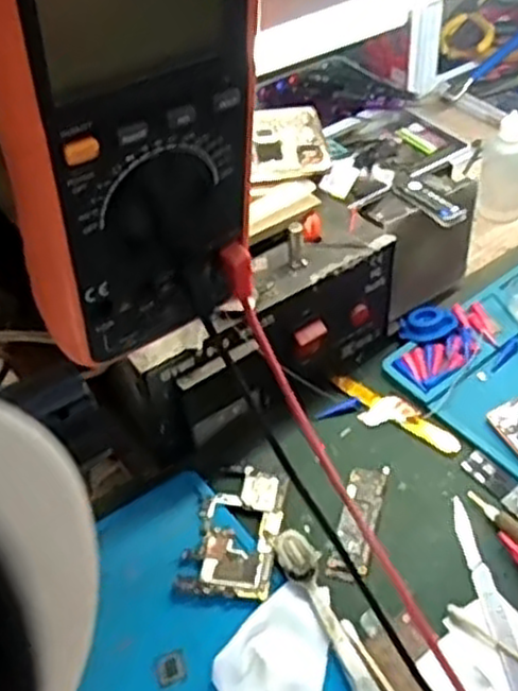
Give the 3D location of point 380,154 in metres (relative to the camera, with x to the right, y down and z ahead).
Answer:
(0.101, -0.158, 0.655)

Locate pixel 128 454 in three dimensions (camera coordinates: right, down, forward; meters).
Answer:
(-0.068, 0.057, 0.434)

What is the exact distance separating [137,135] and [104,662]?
242mm

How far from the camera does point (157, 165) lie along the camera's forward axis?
10.78 inches

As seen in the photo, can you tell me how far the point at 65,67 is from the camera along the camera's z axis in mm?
228

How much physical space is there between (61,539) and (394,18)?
62.7cm

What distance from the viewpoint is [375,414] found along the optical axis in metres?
0.475

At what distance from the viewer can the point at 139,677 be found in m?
0.375

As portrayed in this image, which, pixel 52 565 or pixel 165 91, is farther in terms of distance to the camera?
pixel 165 91

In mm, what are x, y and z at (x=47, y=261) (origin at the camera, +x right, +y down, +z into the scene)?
(-75, -30, 287)

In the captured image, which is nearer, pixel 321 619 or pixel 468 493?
pixel 321 619

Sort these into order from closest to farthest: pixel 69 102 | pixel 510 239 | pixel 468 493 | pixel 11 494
pixel 11 494
pixel 69 102
pixel 468 493
pixel 510 239

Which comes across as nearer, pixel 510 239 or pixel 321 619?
pixel 321 619

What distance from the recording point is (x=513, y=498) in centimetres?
43.0

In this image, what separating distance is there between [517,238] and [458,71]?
0.221 m

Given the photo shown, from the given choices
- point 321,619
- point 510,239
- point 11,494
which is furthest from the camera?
point 510,239

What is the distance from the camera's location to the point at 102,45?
9.03 inches

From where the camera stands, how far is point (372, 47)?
72.5cm

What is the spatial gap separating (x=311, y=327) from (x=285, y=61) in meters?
0.375

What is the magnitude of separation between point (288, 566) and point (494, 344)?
0.646ft

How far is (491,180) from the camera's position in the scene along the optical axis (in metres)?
0.592

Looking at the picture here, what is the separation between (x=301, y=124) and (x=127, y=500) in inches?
9.64

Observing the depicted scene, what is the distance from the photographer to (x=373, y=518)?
16.75 inches
